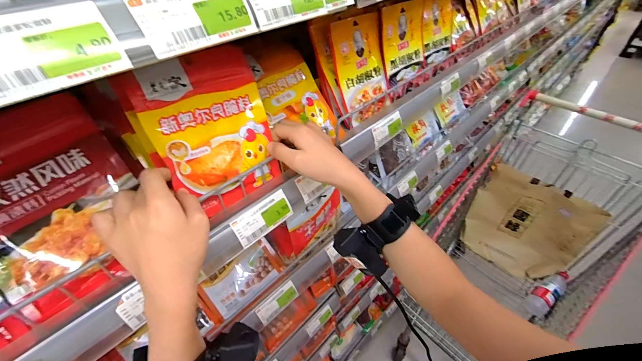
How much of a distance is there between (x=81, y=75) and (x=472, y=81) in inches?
39.90

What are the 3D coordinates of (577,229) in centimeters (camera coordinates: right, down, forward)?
(86.7, 16.7, 95.4)

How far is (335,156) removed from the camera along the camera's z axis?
337mm

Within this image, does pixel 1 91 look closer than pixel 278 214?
Yes

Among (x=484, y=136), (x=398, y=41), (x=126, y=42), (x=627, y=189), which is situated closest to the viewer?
(x=126, y=42)

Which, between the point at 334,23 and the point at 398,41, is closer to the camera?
the point at 334,23

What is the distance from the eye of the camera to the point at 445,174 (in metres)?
1.019

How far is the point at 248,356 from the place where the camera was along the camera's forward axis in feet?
0.853

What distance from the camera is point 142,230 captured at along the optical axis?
0.790 feet

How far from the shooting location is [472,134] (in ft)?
3.800

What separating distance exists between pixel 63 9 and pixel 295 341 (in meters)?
0.900

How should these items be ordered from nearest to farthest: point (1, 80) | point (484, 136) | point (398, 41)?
point (1, 80) < point (398, 41) < point (484, 136)

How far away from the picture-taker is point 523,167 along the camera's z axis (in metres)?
1.108

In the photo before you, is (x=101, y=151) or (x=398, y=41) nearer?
(x=101, y=151)

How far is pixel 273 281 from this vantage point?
1.667 ft

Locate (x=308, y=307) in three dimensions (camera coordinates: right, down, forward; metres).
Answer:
(-0.030, 0.309, 0.684)

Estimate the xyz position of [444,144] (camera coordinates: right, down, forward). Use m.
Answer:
(0.357, -0.103, 0.815)

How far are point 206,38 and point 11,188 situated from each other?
0.227 meters

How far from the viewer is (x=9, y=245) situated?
24.9cm

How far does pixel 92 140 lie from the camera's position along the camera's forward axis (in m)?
0.277

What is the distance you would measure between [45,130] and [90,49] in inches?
6.26

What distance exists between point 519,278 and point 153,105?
4.233 feet

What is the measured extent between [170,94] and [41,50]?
11.8 cm
